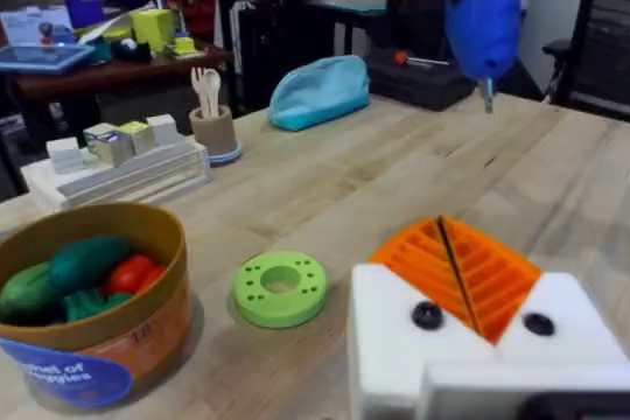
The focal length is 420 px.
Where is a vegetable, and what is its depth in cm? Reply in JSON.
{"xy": [84, 260], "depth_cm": 30.0}
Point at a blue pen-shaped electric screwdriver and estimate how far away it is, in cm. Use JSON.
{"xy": [481, 23], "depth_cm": 24.6}
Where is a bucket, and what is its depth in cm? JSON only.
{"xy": [95, 359], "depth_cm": 27.2}
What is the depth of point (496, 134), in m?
0.742
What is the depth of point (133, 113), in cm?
286.2
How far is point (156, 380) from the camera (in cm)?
32.5
